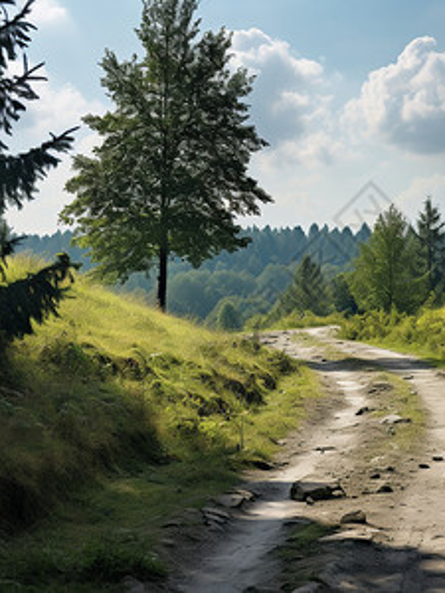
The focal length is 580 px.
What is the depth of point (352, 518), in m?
7.559
